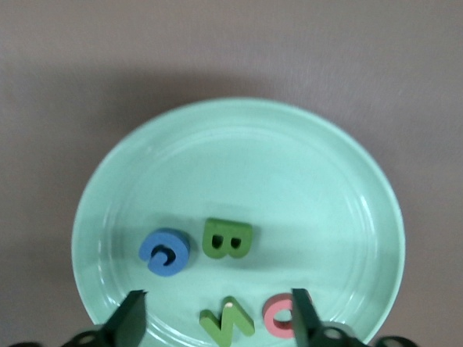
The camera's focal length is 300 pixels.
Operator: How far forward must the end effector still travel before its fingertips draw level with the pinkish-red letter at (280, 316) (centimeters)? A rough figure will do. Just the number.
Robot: 4
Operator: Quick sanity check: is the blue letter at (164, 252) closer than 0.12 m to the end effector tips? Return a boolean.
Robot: True
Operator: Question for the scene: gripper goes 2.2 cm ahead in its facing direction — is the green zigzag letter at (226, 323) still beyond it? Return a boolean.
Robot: True
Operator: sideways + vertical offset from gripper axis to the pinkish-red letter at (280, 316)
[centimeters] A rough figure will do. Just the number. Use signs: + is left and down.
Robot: [-4, 4]
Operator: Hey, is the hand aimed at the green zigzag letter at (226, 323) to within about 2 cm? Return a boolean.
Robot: False
